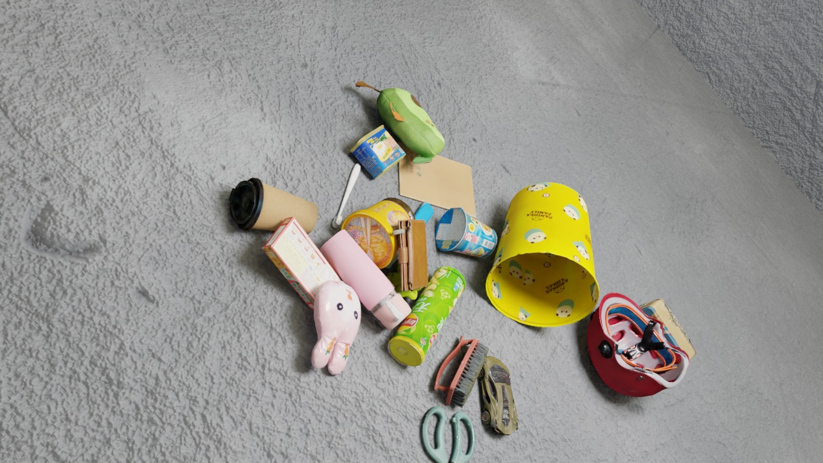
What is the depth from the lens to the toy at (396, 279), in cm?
117.3
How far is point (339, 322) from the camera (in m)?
0.98
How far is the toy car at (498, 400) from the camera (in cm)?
116.0
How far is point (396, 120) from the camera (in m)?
1.28
